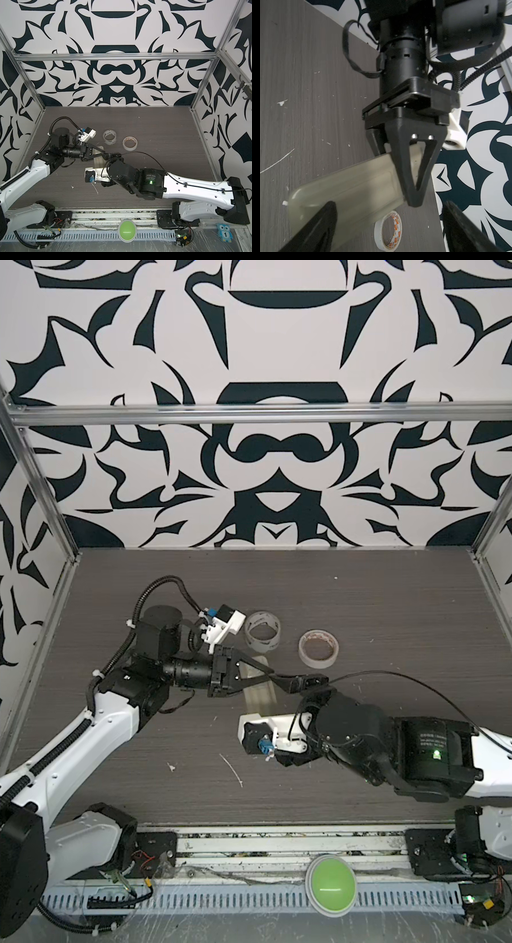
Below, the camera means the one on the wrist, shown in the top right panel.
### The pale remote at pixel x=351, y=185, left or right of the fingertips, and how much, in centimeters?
Roughly 2.9 cm to the left.

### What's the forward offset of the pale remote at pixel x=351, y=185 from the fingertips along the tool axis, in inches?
About 0.7 in, forward only.

